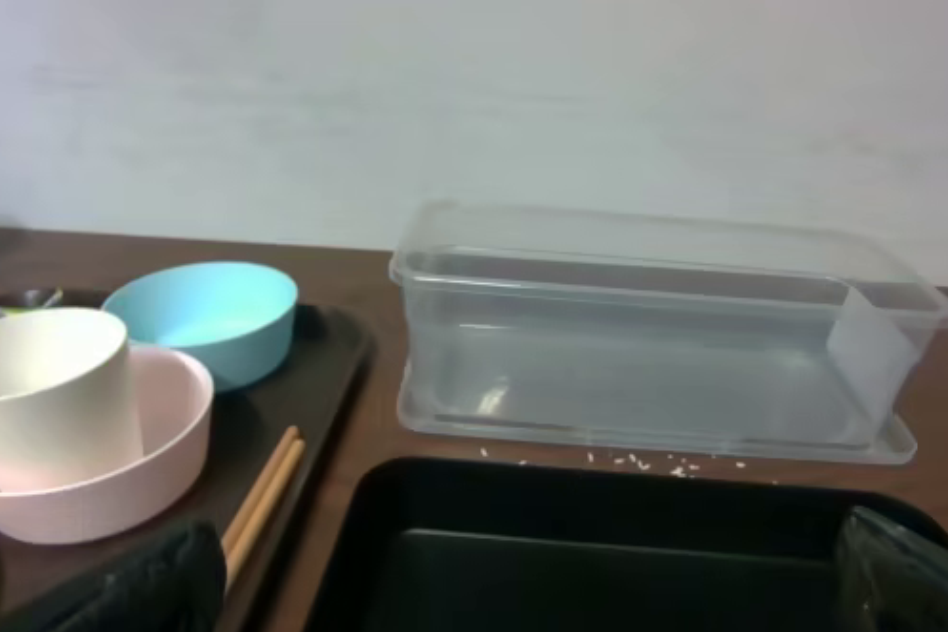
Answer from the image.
The end effector points straight at the black tray near <527, 575> after shifting 0.2 in to the right and 6.0 in down.
The blue bowl near <208, 308> lies roughly 16.7 in from the fingertips.
The remaining forward travel before the fingers are even with the black tray near <527, 575> is 5.8 in.
The cup near <39, 411> sits 9.9 in from the gripper's fingertips.
